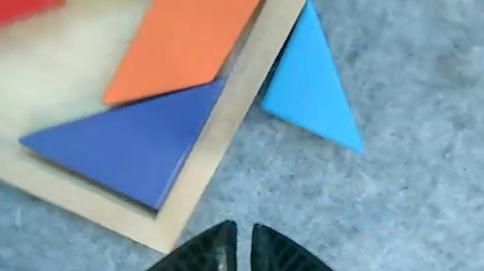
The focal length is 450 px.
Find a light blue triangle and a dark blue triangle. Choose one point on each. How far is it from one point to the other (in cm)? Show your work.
Light blue triangle: at (308, 89), depth ≈ 13.5 cm
Dark blue triangle: at (136, 143), depth ≈ 14.0 cm
Offset in the image plane ≈ 5.6 cm
Depth offset = 14.0 − 13.5 = 0.5 cm
Total distance = √(offset in the image plane² + depth offset²) = √(5.6² + 0.5²) = 5.6 cm
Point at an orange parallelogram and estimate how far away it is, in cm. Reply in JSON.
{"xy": [202, 16], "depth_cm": 12.7}
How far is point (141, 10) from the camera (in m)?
0.13
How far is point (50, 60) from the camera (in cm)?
13.8
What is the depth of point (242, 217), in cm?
15.7
